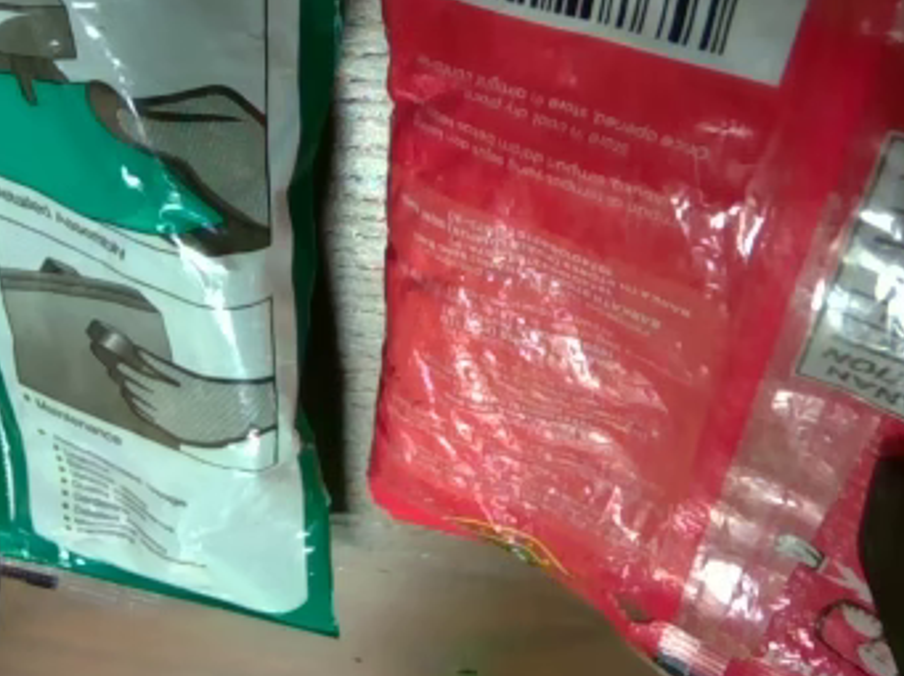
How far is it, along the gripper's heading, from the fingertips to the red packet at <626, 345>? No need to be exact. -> About 2 centimetres.
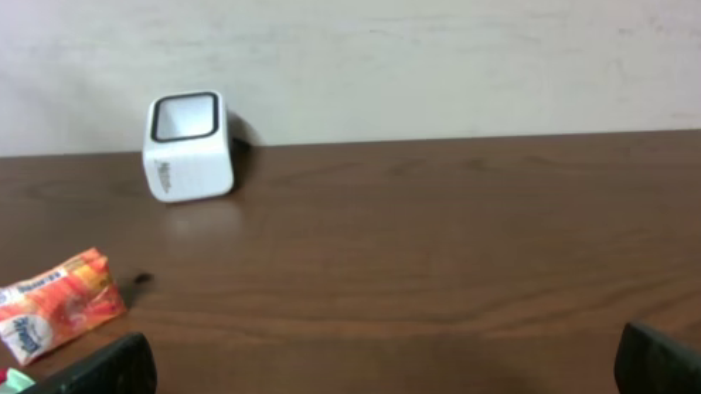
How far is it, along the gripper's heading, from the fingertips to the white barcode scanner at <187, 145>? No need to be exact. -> About 38 centimetres.
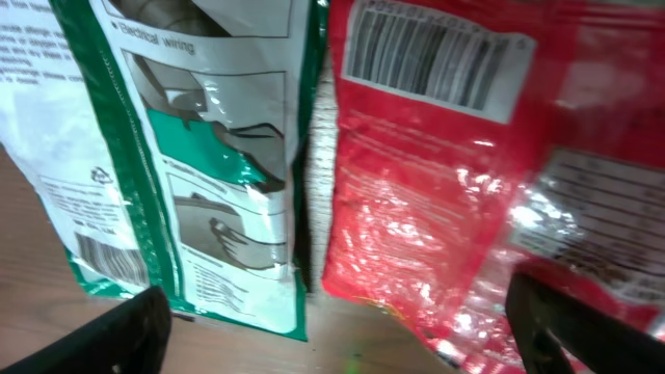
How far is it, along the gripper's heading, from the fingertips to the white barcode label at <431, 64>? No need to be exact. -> About 1 centimetre.
